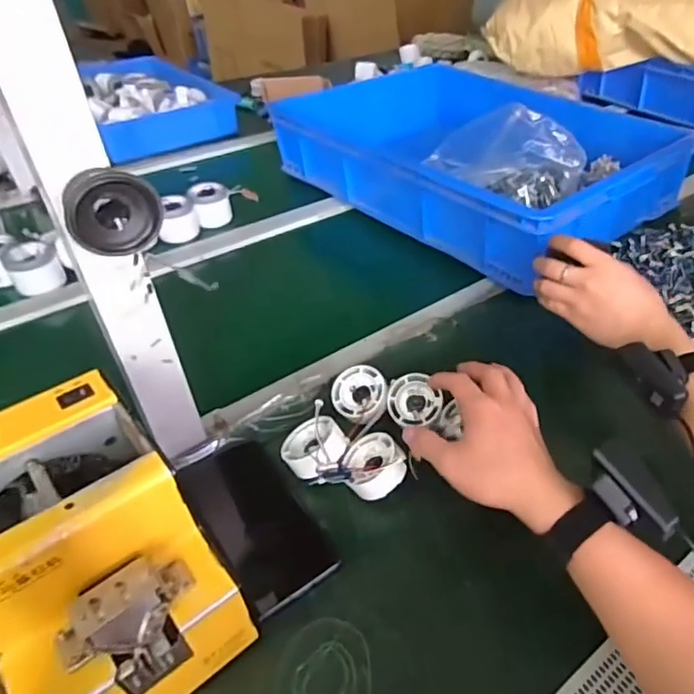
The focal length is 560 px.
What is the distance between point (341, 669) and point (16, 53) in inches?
16.85

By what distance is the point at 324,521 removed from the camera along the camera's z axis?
49.0cm

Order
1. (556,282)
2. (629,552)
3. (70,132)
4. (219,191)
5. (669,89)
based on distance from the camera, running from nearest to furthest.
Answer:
(629,552)
(70,132)
(556,282)
(219,191)
(669,89)

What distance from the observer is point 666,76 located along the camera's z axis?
42.76 inches

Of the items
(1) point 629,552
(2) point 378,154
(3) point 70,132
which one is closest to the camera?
(1) point 629,552

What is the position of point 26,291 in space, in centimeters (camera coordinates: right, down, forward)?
(-41.0, -7.5, 82.7)

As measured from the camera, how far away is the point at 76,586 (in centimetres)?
37.3

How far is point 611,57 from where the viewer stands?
3.593 ft

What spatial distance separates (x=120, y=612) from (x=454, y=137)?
742 millimetres

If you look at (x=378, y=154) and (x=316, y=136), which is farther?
(x=316, y=136)

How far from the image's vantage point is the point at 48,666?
36.1cm

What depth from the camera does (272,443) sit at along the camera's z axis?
56.6 cm

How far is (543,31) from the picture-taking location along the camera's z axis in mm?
1102

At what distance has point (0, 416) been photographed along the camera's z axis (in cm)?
41.4

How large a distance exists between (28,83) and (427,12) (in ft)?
7.25

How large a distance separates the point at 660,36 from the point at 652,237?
0.55 metres

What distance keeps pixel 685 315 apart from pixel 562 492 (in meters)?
0.39

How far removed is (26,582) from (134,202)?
0.756ft

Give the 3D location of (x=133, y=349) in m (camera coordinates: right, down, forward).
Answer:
(-0.160, 0.001, 0.474)

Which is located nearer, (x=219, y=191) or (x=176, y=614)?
(x=176, y=614)

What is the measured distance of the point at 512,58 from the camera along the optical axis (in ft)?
3.77

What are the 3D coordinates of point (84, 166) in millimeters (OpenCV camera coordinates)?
(-159, -114, 385)
